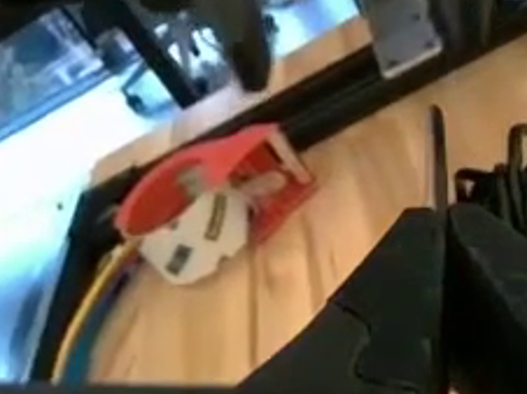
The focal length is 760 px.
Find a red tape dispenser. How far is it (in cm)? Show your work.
Position in the image: (213, 199)
Edge pixels: (138, 250), (290, 149)
Apparent size = sqrt((290 - 138)^2 + (250 - 149)^2) = 182 px
True size: about 12.3 cm
Depth = focal length * true size / apparent size = 760 * 12.3 / 182 = 51.4 cm
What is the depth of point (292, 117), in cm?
60.7
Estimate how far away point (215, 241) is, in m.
0.513
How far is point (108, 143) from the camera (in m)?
3.016
